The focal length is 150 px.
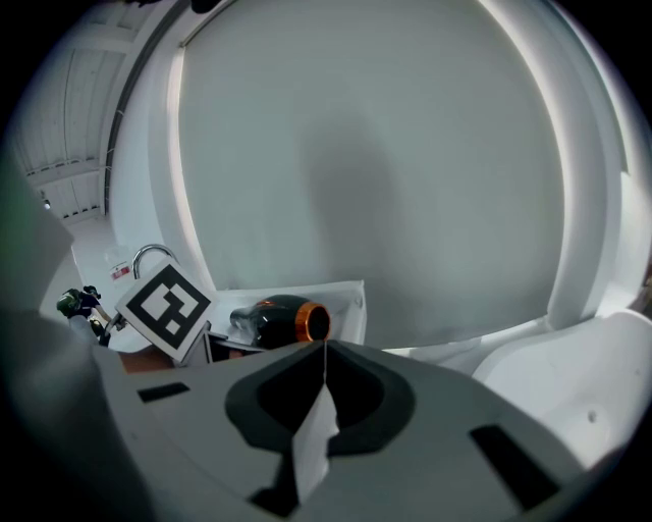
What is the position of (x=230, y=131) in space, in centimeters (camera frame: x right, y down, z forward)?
(-33.1, -44.7, 38.0)

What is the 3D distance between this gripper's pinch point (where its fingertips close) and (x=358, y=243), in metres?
0.332

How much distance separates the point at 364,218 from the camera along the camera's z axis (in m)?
0.382

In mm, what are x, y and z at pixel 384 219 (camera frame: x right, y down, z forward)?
(145, -106, 368)

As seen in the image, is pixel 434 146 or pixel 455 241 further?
pixel 455 241

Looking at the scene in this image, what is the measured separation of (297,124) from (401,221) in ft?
1.249

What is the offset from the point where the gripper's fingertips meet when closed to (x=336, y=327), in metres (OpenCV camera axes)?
(0.022, 0.053, 0.127)

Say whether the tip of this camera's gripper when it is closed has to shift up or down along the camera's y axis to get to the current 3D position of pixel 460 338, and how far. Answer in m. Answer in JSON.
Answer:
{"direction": "down", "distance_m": 0.228}

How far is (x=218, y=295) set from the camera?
0.412 m

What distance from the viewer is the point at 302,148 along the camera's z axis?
355mm

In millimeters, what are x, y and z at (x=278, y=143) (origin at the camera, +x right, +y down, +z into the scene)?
(-139, -336, 363)

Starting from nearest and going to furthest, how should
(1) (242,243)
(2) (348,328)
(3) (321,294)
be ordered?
(2) (348,328) → (3) (321,294) → (1) (242,243)

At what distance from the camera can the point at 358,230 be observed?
1.305 feet

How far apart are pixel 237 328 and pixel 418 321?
51.5 cm

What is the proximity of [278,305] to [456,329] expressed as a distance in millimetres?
585

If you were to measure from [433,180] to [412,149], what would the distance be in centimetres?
9.1

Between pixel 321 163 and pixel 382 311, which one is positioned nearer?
pixel 321 163

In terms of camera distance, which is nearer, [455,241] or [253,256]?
[455,241]

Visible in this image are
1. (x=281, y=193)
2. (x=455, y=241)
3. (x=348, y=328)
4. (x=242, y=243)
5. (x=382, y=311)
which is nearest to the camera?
(x=348, y=328)

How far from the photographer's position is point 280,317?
0.174 m

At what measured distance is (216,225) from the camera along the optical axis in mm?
535

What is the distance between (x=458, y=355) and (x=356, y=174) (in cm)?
66.2

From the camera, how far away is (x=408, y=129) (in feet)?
0.897

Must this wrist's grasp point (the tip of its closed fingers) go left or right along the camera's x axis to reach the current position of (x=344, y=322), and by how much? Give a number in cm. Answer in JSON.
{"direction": "right", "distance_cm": 3.4}

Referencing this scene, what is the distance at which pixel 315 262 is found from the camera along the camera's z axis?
465mm

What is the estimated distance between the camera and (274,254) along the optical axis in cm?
49.7

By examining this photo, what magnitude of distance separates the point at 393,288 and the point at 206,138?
2.869 feet
